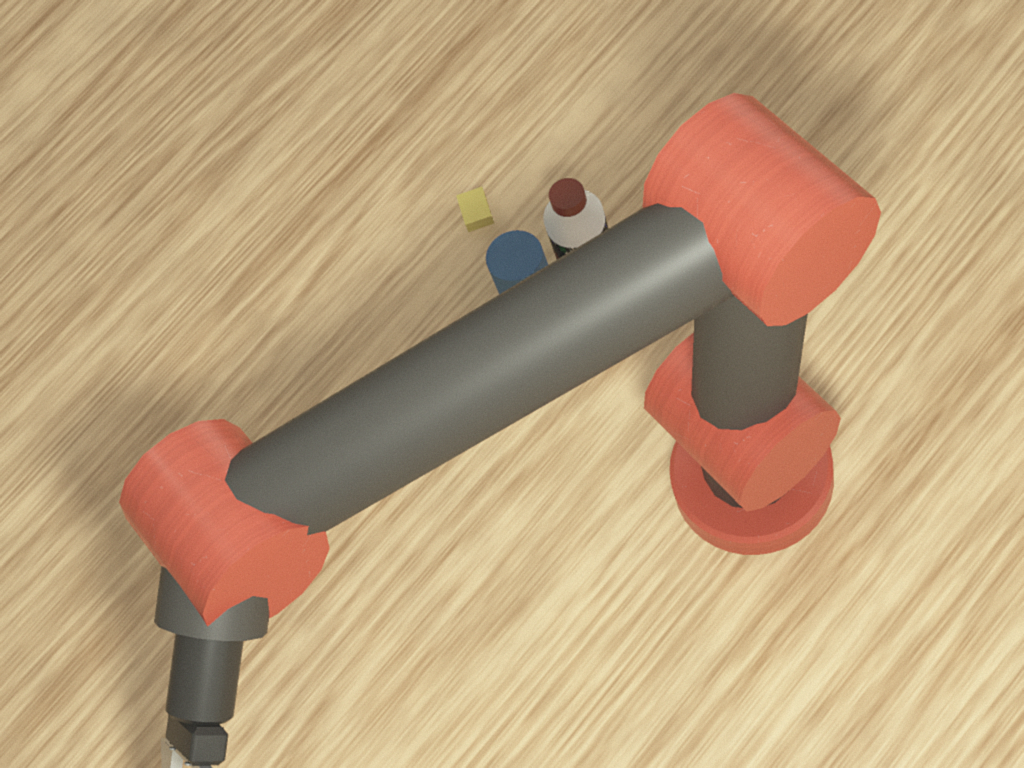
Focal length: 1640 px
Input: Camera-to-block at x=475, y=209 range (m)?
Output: 1.48
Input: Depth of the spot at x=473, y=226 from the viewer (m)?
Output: 1.48
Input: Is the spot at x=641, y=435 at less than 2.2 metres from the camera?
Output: yep
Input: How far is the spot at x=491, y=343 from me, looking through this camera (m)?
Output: 1.01
